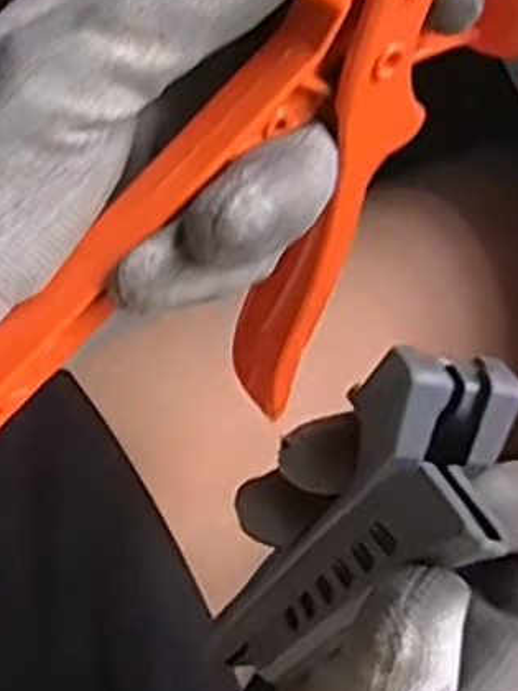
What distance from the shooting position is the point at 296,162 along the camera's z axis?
0.630 ft

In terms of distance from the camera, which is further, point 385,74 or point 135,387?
point 135,387

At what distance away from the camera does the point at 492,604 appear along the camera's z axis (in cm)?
22.3

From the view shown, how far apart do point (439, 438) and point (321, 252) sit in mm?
56

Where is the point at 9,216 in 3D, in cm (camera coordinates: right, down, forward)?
(-4.6, -2.3, 16.9)

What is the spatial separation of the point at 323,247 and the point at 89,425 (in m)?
0.127

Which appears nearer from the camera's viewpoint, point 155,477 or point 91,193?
point 91,193

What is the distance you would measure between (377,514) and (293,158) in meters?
0.078

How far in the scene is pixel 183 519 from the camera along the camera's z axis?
334mm

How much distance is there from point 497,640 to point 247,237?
4.13 inches

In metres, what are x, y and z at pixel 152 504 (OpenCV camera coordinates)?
(-0.037, 0.053, 0.329)

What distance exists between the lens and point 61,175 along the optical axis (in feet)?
0.551

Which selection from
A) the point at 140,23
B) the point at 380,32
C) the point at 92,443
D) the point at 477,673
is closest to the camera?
the point at 140,23

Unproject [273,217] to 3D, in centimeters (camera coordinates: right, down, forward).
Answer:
(0.3, -2.5, 18.2)

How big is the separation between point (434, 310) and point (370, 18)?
177 millimetres

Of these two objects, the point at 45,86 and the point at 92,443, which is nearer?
the point at 45,86

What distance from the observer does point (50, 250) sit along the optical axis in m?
0.181

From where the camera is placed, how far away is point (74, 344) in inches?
8.09

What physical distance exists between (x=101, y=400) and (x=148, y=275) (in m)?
0.148

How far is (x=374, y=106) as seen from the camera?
20.1cm

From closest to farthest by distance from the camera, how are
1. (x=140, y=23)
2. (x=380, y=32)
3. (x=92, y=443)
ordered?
1. (x=140, y=23)
2. (x=380, y=32)
3. (x=92, y=443)

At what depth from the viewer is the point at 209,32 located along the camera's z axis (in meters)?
0.164

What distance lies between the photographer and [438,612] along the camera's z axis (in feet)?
0.632
